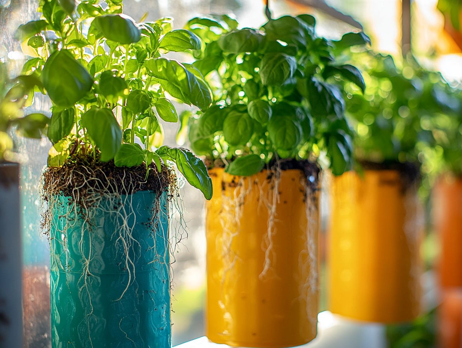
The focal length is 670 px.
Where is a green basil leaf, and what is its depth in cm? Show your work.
Location: (179, 81)
Edge pixels: (147, 59), (210, 103)
Size in the image = √((210 − 147)² + (103 − 59)²) = 77 px
True size ≈ 5.9 cm
Distance = focal length × true size / size in the image = 670 × 5.9 / 77 = 51.3 cm
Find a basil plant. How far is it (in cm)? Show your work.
Location: (272, 93)
Edge pixels: (194, 66), (344, 111)
Size in the image = √((344 − 194)² + (111 − 66)²) = 157 px
True size ≈ 14.3 cm
Distance = focal length × true size / size in the image = 670 × 14.3 / 157 = 61.0 cm
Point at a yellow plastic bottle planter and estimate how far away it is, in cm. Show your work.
Location: (261, 260)
Edge pixels: (261, 346), (263, 171)
Size in the image = √((263 − 261)² + (346 − 171)²) = 175 px
True size ≈ 16.4 cm
Distance = focal length × true size / size in the image = 670 × 16.4 / 175 = 62.8 cm
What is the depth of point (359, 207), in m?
0.85
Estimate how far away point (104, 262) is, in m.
0.53
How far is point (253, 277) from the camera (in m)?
0.63
